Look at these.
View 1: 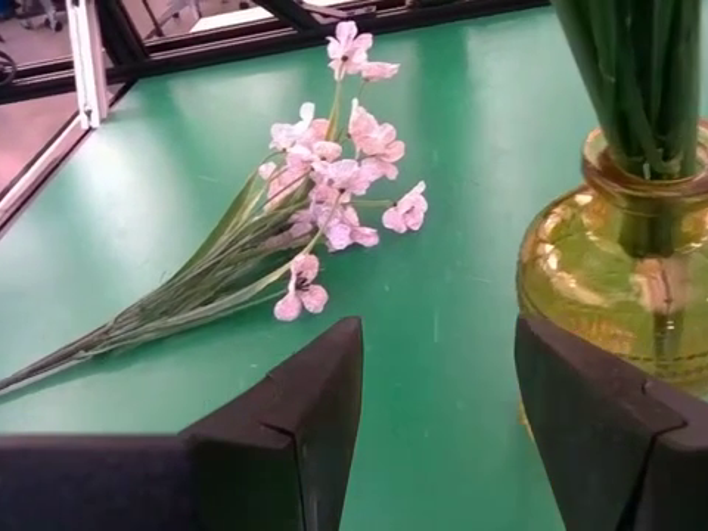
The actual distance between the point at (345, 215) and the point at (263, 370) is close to 11 cm.
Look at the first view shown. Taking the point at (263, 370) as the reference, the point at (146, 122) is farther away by 26 cm.
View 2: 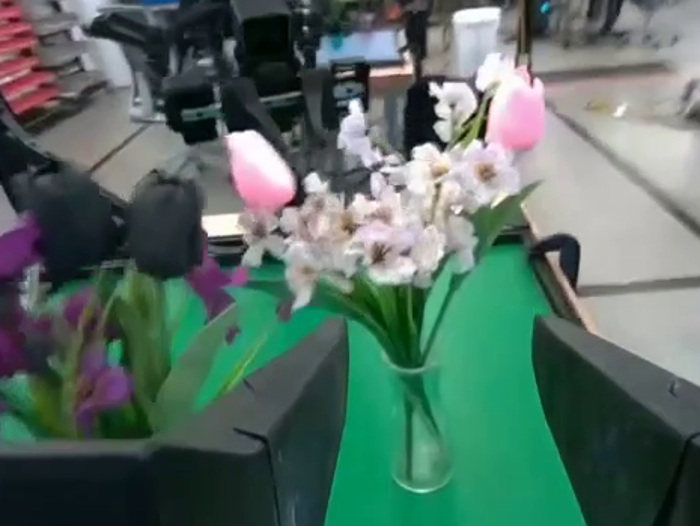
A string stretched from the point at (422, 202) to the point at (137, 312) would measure 15 cm.
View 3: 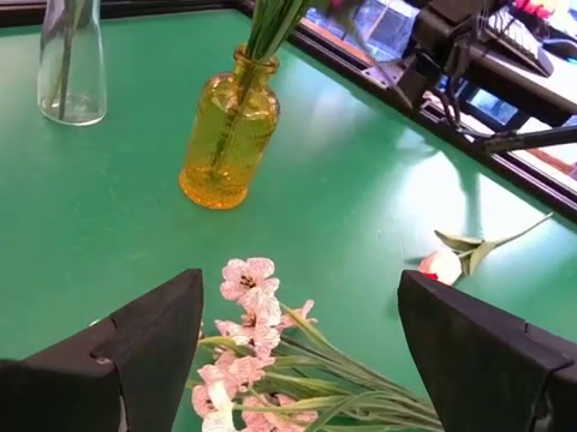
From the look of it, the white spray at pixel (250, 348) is 20 cm from the camera.
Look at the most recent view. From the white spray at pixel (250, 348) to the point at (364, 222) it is 24 cm.
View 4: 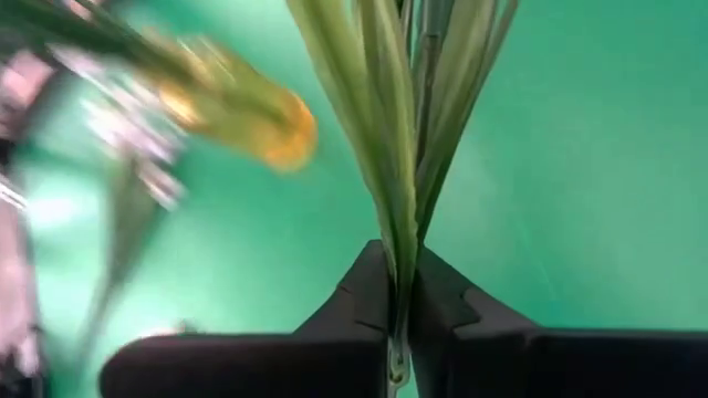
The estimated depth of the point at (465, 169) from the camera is 23 cm.
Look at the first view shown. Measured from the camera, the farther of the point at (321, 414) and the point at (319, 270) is the point at (319, 270).
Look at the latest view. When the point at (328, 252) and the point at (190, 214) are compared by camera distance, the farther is the point at (190, 214).
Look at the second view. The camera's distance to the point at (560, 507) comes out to 40 cm.
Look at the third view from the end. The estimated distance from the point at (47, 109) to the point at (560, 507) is 515 cm.
